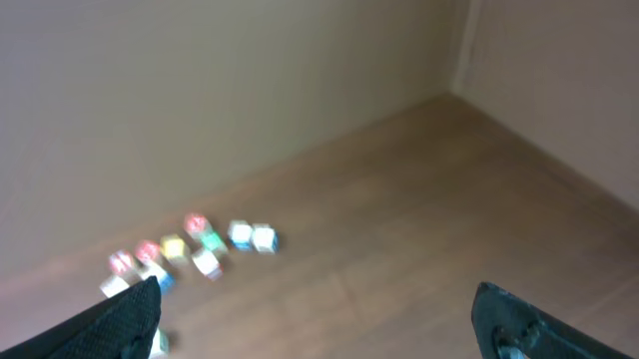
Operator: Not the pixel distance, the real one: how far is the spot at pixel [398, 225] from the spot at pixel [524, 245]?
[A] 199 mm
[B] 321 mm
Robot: [A]
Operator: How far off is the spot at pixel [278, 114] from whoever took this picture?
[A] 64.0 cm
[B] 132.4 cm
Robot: [A]
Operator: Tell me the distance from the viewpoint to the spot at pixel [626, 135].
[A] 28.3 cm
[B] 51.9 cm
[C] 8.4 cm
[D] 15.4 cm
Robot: [B]
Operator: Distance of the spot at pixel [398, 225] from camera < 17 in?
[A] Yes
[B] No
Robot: [B]
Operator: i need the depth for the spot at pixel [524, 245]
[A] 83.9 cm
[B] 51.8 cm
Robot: [B]
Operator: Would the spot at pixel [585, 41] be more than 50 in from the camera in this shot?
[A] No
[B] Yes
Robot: [A]
